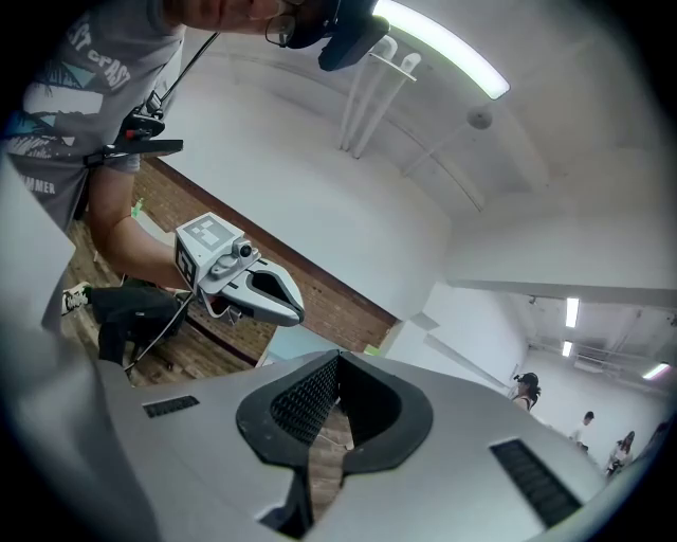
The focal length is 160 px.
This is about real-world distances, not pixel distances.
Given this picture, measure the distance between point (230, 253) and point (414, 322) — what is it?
208.2 centimetres

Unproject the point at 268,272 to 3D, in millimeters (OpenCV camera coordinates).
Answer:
(-101, -2, 216)

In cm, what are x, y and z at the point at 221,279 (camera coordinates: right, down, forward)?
(-14.8, 0.7, 17.5)

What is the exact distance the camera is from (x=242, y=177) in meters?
1.440

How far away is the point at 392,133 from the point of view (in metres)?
1.429

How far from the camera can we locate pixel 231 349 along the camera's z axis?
154.4 cm

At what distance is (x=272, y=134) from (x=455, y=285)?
2889mm

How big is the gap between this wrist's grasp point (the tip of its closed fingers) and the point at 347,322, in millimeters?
1838

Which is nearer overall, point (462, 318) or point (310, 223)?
point (310, 223)

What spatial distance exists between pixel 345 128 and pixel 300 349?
2.151 metres

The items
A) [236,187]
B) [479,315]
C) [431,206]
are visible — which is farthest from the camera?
[479,315]

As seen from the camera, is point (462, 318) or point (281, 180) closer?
point (281, 180)

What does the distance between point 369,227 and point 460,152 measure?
132.9 cm

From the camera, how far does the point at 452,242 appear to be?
192.6 centimetres

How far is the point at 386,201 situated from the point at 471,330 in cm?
253.8

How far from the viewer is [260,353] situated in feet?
5.362

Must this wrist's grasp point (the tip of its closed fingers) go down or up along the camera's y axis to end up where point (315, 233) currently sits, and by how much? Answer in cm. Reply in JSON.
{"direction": "up", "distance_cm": 47.7}

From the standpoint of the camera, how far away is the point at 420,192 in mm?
1905

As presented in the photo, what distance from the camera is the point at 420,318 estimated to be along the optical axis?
1770 millimetres

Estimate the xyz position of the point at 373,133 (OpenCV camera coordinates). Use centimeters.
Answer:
(42.2, -169.3, 154.1)

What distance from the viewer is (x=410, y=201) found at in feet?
6.134

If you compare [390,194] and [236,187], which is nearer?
[236,187]

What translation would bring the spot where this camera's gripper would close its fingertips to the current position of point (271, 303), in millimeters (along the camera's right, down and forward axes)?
(-76, -17, 78)

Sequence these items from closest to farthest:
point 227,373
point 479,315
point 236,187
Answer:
point 227,373
point 236,187
point 479,315

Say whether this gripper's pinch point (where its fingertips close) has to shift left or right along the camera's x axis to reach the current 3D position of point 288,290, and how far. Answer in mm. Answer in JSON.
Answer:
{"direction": "left", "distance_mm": 61}

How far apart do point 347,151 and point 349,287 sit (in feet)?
5.446

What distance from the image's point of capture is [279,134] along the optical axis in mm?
1496
